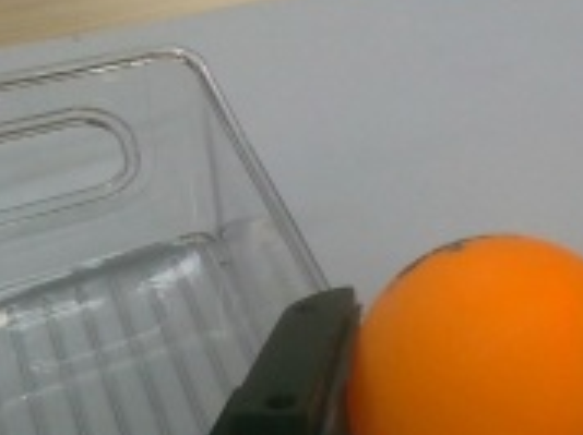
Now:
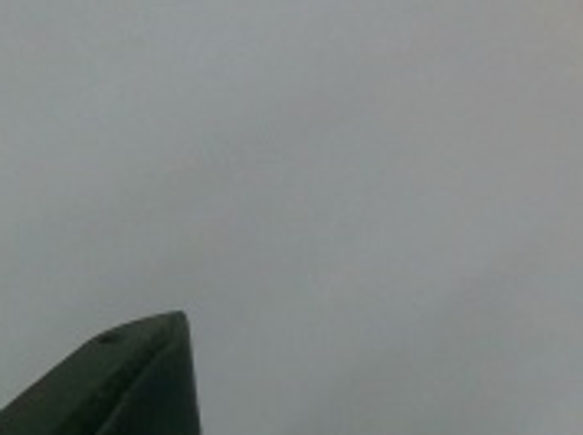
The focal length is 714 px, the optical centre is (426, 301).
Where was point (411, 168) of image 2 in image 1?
out of view
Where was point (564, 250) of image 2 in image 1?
out of view
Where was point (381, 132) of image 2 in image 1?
out of view
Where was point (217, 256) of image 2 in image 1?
[574, 225]
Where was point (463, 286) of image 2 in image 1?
out of view
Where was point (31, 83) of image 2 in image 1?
[437, 90]
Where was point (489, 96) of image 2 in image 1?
out of view
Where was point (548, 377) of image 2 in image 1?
out of view
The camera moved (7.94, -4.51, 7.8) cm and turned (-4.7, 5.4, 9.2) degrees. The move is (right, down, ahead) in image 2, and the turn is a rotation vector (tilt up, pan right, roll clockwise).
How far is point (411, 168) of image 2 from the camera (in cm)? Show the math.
Match in image 1: out of view, so can't triangulate
Depth ≈ 21.5 cm
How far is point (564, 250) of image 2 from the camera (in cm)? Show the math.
Match in image 1: out of view, so can't triangulate
Depth ≈ 20.7 cm
